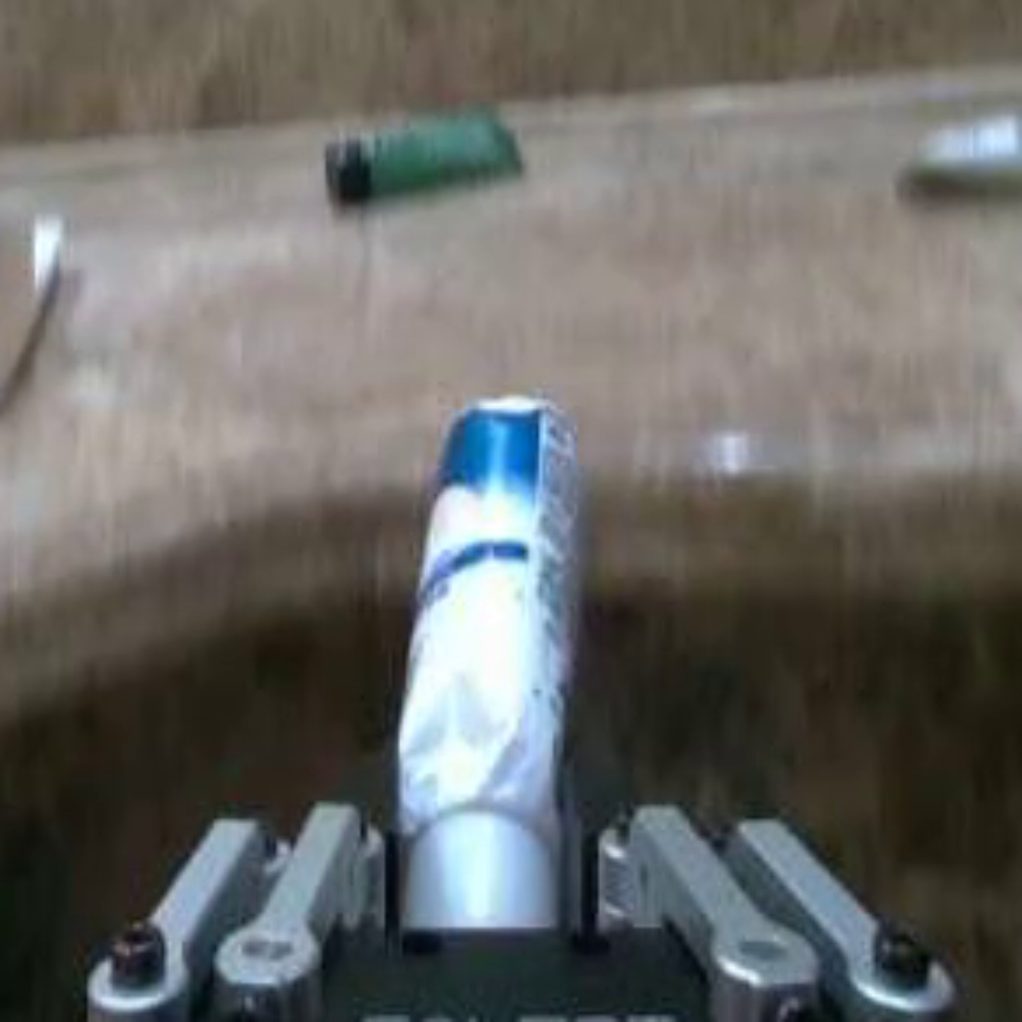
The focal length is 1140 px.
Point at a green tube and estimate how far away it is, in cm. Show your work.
Location: (446, 148)
Opposite edges: (328, 172), (514, 136)
Apparent size = sqrt((514 - 328)**2 + (172 - 136)**2) = 189 px
Real size ~ 9.8 cm
Depth = focal length * real size / apparent size = 1140 * 9.8 / 189 = 59.1 cm
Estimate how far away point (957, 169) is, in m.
0.475
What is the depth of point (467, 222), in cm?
53.1
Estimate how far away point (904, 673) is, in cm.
36.9
